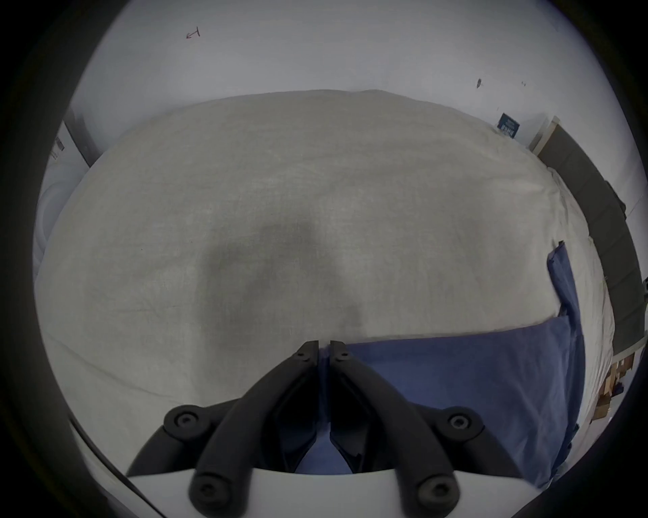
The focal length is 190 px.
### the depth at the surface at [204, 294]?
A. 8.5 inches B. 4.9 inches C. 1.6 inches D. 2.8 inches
B

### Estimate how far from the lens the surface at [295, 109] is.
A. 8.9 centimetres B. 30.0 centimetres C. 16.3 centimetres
B

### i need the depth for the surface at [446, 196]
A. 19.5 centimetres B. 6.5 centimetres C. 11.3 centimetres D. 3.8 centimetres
A

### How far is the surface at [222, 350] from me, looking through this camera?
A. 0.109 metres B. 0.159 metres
A

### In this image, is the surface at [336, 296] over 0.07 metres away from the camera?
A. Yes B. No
A

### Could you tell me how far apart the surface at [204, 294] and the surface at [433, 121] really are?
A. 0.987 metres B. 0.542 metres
B

